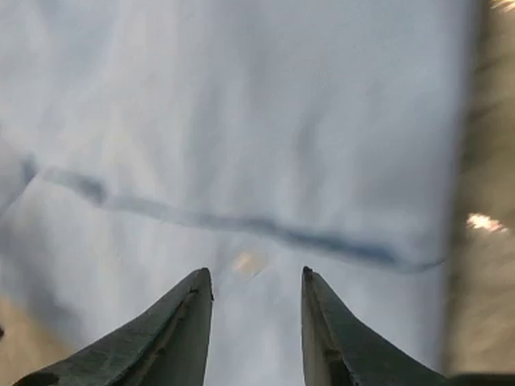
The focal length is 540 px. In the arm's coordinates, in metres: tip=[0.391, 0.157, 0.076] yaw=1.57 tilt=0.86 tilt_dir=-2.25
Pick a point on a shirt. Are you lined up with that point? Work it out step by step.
Shirt: at (222, 69)
Where the gripper would land if lowered vertically: (371, 222)
Offset right in the image ≈ -0.068 m
Offset up in the image ≈ 0.048 m
Image right, in the arm's axes = (cos(yaw), sin(yaw)) = (cos(1.57), sin(1.57)) = (0.001, 1.000)
Image up, in the arm's axes = (-sin(yaw), cos(yaw)) = (-1.000, 0.001)
Move = offset right × image right + offset up × image up = -0.068 × (0.001, 1.000) + 0.048 × (-1.000, 0.001) = (-0.048, -0.068) m
New position = tip + move = (0.391, 0.157) + (-0.048, -0.068) = (0.343, 0.089) m
Distance to move = √((-0.048)² + (-0.068)²) = 0.083 m
Lined up (within 0.02 m)? 0.083 ≥ 0.02, so no
